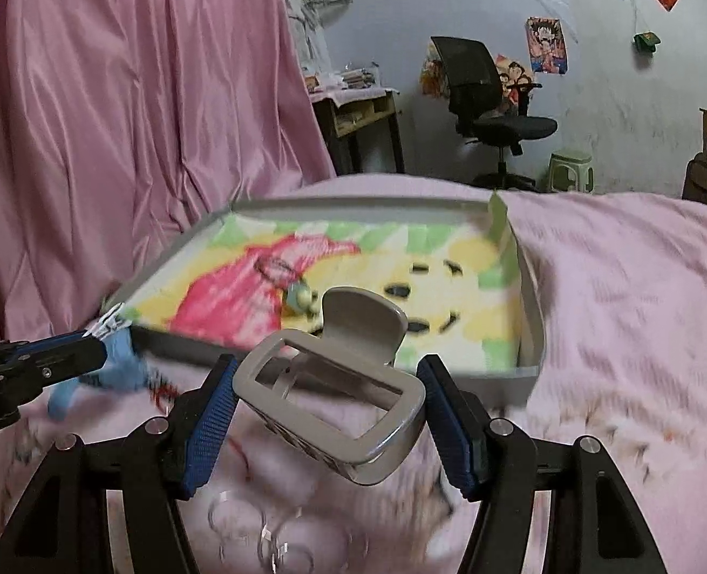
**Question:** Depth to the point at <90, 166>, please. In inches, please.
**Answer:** 15.5 inches

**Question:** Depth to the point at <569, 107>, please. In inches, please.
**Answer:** 58.7 inches

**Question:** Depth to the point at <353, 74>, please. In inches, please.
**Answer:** 57.7 inches

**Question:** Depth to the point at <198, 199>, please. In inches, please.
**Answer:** 30.5 inches

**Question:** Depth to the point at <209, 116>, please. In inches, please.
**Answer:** 32.4 inches

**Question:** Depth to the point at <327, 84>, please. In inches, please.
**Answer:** 53.8 inches

